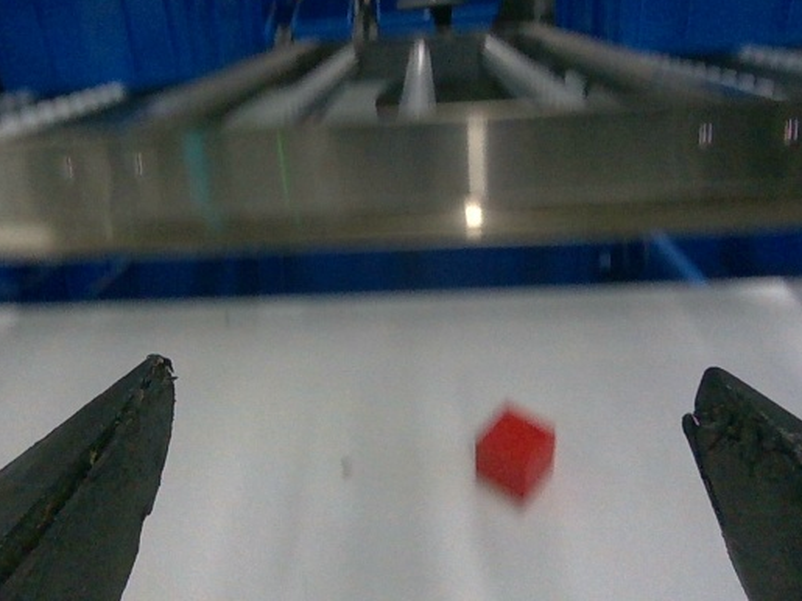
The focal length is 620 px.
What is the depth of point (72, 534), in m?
0.073
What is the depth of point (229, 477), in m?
0.391
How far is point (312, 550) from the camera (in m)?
0.346
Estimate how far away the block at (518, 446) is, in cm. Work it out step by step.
Actual size ≈ 5.1 cm
Edges: (494, 489), (536, 416)
Apparent size = √((536 - 494)² + (489 - 416)²) = 84 px
Distance = focal length × actual size / apparent size = 620 × 5.1 / 84 = 37.6 cm
